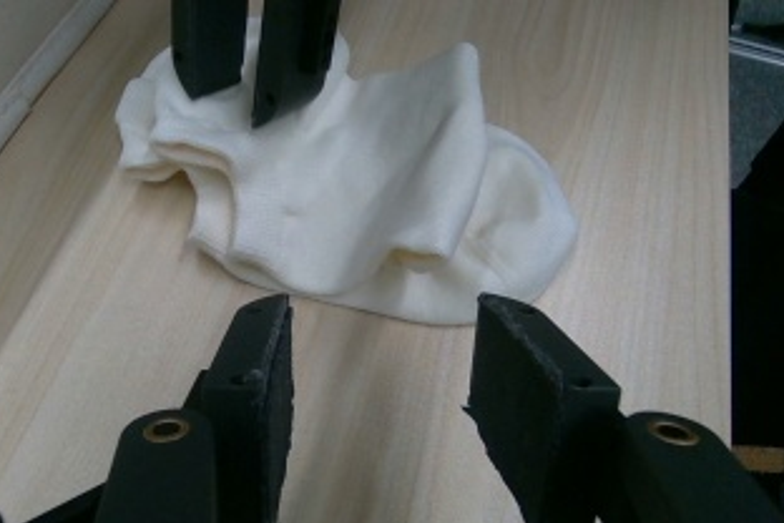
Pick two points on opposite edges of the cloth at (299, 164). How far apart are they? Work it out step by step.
True span: about 14.3 cm
Opposite edges: (125, 142), (564, 199)
Span in pixels = sqrt((564 - 125)^2 + (199 - 142)^2) = 443 px
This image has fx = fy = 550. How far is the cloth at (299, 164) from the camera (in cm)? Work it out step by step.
Depth = focal length * true span / span in pixels = 550 * 14.3 / 443 = 17.8 cm
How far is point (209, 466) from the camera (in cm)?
6.1
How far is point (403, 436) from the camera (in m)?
0.151
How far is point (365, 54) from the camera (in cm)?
21.0
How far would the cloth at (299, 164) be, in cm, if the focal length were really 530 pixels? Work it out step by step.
Depth = focal length * true span / span in pixels = 530 * 14.3 / 443 = 17.1 cm
